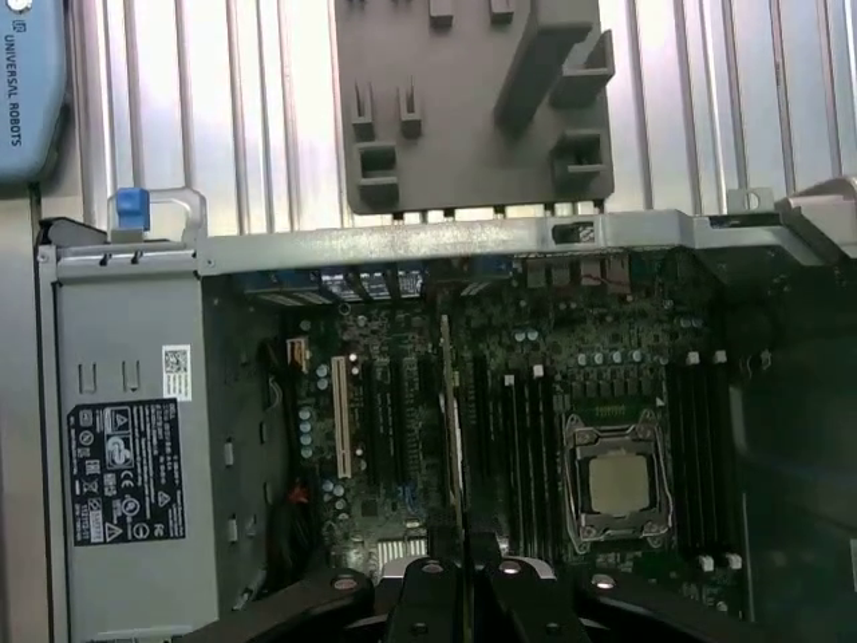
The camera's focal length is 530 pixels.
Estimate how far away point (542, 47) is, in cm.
29.7
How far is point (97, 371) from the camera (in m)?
0.239
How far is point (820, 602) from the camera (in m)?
0.318
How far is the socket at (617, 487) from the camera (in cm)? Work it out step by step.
True span ≈ 8.3 cm
Opposite edges: (612, 425), (622, 539)
Span in pixels = √((622 − 612)² + (539 − 425)²) = 114 px
Depth = focal length × true span ÷ span in pixels = 530 × 8.3 ÷ 114 = 38.6 cm
